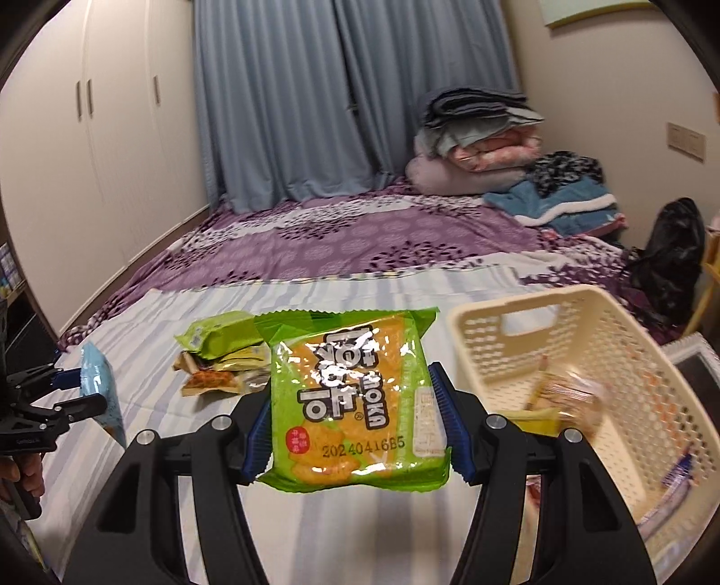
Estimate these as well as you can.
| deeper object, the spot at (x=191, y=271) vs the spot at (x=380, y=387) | the spot at (x=191, y=271) |
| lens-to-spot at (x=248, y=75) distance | 1036 mm |
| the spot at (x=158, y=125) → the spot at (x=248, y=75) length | 545 mm |
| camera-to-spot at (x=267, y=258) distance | 875 mm |
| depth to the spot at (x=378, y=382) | 90 mm |
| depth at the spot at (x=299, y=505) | 187 mm |
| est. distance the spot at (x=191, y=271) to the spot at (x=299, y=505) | 944 mm |
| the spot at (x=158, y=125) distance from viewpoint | 873 mm |
